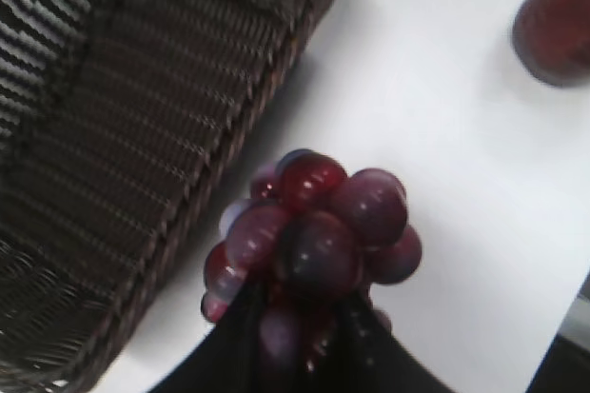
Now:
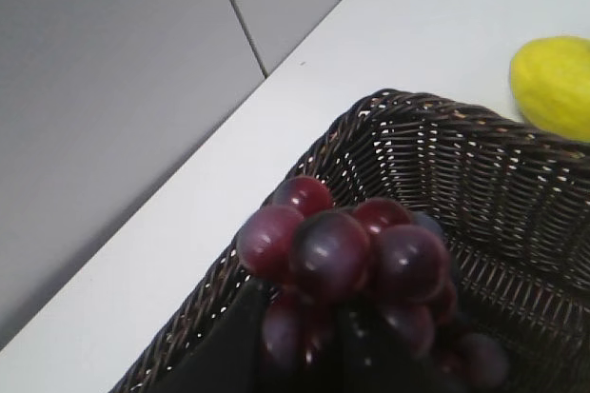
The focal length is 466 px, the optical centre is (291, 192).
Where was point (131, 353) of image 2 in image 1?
out of view
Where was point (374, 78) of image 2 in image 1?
out of view
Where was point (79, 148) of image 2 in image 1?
out of view
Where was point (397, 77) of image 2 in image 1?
out of view
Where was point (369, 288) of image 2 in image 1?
on the gripper
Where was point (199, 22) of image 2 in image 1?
out of view
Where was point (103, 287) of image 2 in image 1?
out of view
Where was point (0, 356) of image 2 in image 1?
out of view
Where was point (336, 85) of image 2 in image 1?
out of view
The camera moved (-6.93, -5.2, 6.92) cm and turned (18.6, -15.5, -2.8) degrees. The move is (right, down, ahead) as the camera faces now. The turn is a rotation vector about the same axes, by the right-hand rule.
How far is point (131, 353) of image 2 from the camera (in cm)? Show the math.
Same point in image 1: out of view, so can't triangulate
Estimated depth: about 36.4 cm
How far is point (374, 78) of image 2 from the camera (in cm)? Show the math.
Same point in image 1: out of view, so can't triangulate
Estimated depth: about 42.9 cm
